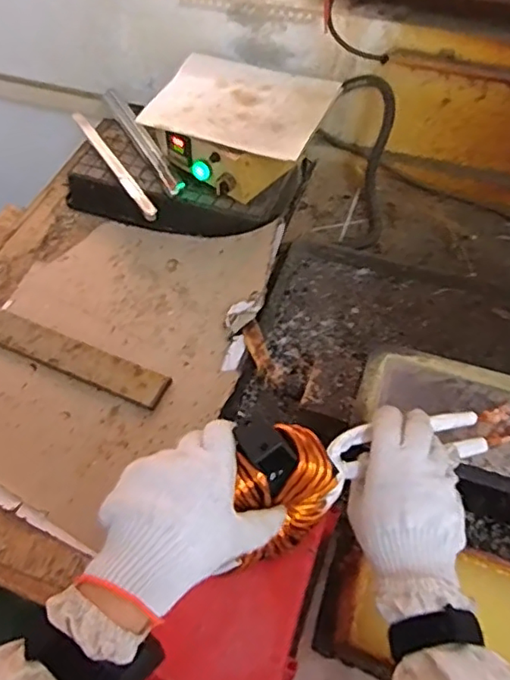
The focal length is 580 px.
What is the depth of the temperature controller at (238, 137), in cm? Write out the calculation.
Endpoints: (168, 81), (301, 158)
True span: about 23.9 cm
Apparent span = sqrt((301 - 168)^2 + (158 - 81)^2) = 154 px
Distance from the camera = focal length * true span / apparent span = 580 * 23.9 / 154 = 90.0 cm
